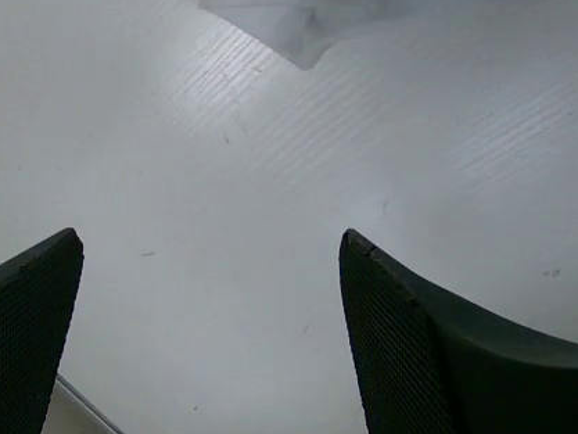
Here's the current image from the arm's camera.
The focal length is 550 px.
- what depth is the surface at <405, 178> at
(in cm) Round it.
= 33
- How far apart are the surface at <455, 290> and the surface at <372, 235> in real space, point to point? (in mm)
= 64
